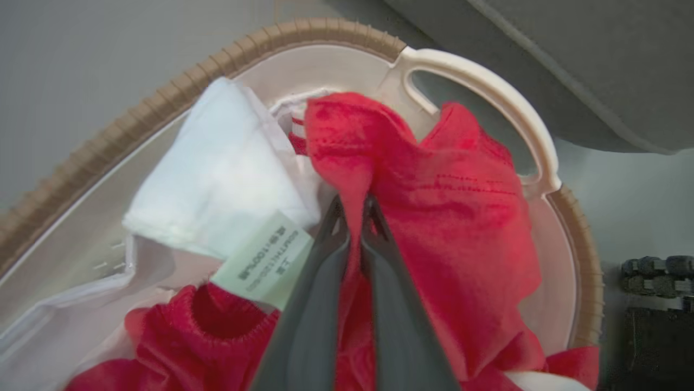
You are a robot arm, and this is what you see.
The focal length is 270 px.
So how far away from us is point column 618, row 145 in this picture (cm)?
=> about 23.0 cm
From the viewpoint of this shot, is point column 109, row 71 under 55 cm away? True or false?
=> true
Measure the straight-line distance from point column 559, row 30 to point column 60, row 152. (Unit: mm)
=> about 450 mm
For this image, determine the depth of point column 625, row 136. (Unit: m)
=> about 0.218 m
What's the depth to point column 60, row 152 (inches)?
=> about 9.2 in
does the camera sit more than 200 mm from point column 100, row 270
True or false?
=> false
